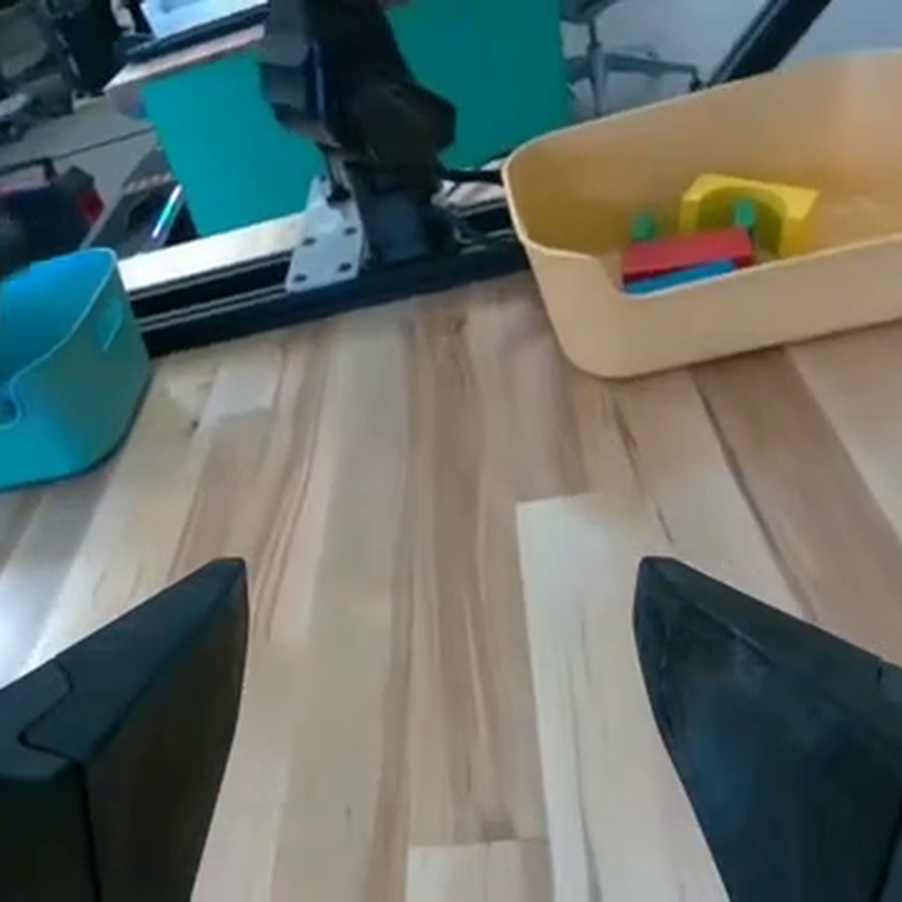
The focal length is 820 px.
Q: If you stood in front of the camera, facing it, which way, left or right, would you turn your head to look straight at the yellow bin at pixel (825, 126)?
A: left
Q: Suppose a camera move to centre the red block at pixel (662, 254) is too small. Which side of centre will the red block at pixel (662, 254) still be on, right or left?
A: right
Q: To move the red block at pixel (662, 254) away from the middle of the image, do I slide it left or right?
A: right
